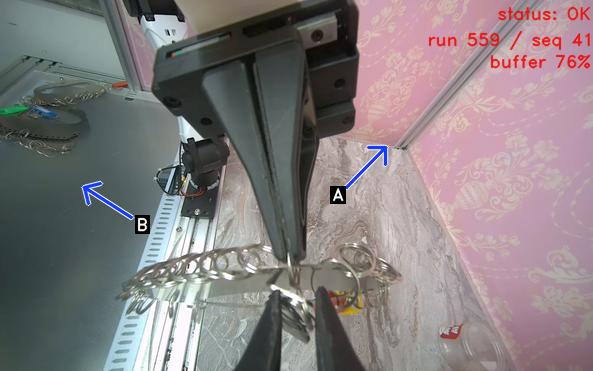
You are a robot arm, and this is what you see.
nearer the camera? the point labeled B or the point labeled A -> the point labeled B
